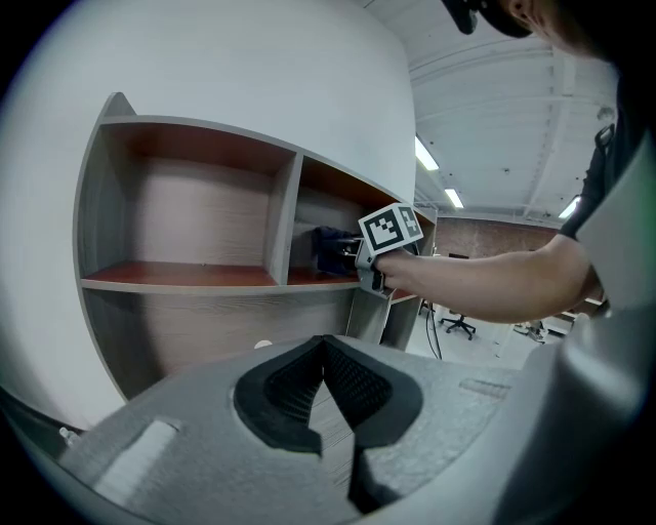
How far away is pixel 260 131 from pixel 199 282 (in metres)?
0.337

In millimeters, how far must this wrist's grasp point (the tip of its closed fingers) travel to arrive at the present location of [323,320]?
389

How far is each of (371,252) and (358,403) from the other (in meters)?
0.211

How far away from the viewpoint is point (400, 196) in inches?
23.59

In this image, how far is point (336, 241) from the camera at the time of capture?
307mm

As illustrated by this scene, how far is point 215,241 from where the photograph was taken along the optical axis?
0.888 feet

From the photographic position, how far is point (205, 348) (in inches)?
11.16

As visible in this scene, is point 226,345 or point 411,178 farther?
point 411,178

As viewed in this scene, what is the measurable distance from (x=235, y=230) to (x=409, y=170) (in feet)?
2.494

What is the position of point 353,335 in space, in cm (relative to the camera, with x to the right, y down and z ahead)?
(9.3, 27.0, 51.5)

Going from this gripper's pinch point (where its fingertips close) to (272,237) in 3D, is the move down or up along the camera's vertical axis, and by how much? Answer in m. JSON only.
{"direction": "up", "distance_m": 0.095}

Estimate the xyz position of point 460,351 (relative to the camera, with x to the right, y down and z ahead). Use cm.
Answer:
(188.9, 128.7, 159.1)

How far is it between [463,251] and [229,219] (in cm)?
576.6

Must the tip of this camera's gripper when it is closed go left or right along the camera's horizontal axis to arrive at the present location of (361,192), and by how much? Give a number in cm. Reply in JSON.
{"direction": "right", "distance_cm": 7.4}

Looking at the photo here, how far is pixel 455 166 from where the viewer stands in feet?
7.313

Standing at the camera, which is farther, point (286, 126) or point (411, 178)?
point (411, 178)

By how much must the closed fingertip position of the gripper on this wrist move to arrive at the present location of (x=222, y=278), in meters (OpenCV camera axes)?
(-0.169, -0.025, 0.103)

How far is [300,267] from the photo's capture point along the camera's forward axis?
0.392 metres

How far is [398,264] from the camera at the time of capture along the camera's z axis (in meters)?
0.244

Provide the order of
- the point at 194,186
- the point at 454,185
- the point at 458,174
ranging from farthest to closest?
the point at 454,185 > the point at 458,174 > the point at 194,186

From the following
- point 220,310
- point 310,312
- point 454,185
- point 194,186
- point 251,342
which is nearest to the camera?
point 194,186

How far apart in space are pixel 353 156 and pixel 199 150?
408mm

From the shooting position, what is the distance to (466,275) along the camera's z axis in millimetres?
179

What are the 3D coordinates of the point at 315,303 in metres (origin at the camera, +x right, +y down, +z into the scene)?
(-0.034, 0.125, 0.440)

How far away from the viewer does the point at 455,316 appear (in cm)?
251.0

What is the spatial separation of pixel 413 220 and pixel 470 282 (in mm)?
132

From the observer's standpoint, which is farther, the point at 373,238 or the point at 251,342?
the point at 251,342
